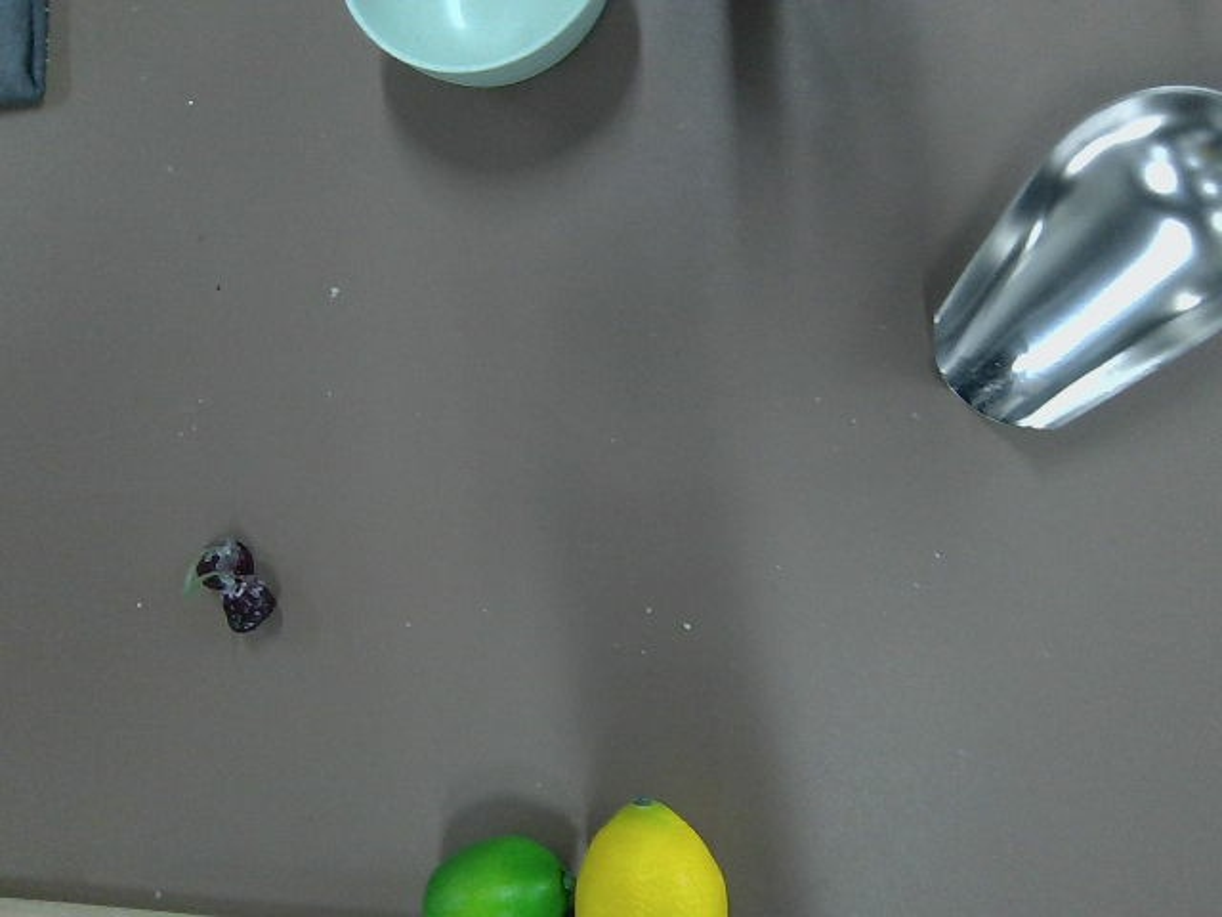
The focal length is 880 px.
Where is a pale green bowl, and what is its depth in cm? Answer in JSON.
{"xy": [472, 42], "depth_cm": 44.0}
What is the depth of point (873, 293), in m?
0.41
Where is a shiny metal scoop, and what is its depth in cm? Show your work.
Pixel: (1093, 285)
Opposite edges: (1041, 168), (1161, 366)
Apparent size = √((1161 − 1041)² + (366 − 168)²) = 232 px
Physical size ≈ 9.4 cm
Distance from the camera = focal length × physical size / apparent size = 880 × 9.4 / 232 = 35.7 cm
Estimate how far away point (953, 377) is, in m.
0.39
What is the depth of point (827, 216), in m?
0.41
